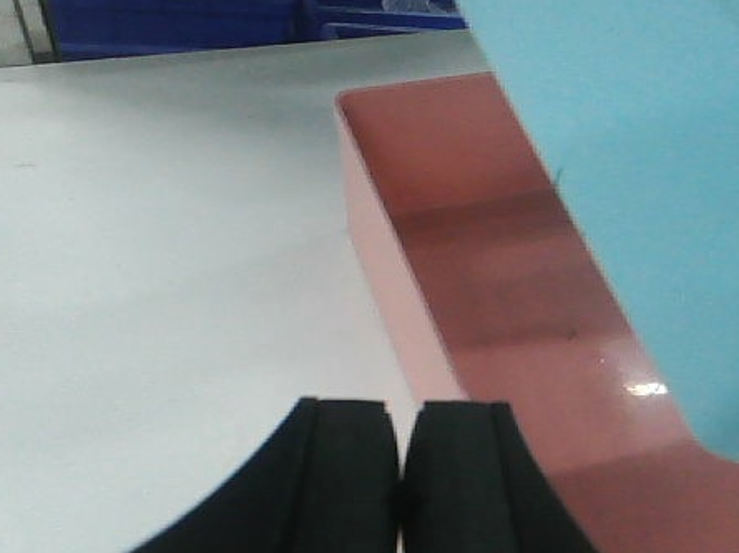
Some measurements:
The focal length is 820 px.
lens-to-pixel (344, 293) distance: 50.4 centimeters
pixel (422, 515)–pixel (543, 532) distance: 1.3 centimeters
more distant of pixel (422, 515) / pixel (168, 88): Pixel (168, 88)
d(pixel (344, 293), pixel (719, 155)): 36.2 centimeters
sensor-to-pixel (271, 550) distance: 7.6 centimeters
Euclidean pixel (168, 88)–pixel (271, 550): 60.4 centimeters
farther of pixel (543, 532) and pixel (254, 135): Pixel (254, 135)
distance camera to pixel (719, 155): 15.3 centimeters
